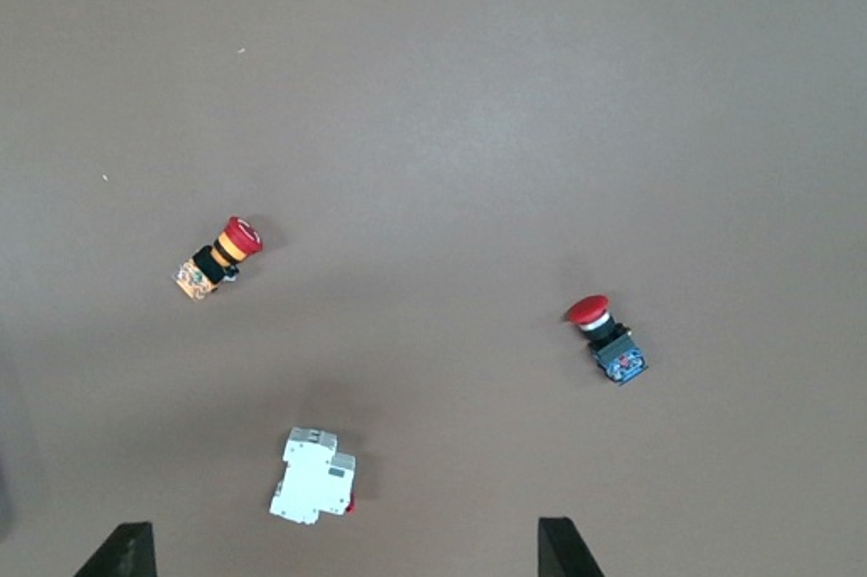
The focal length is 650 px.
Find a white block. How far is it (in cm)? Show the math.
Position in the image: (313, 478)
Edges: (306, 523), (328, 433)
Apparent size = √((328 − 306)² + (523 − 433)²) = 93 px
True size ≈ 8.3 cm
Depth = focal length × true size ÷ apparent size = 650 × 8.3 ÷ 93 = 58.0 cm
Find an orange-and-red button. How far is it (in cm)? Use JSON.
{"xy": [214, 261], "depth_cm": 56.6}
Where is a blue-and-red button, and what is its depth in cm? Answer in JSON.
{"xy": [605, 337], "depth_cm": 58.0}
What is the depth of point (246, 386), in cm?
61.2
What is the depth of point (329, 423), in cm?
61.7
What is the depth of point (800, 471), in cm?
62.5
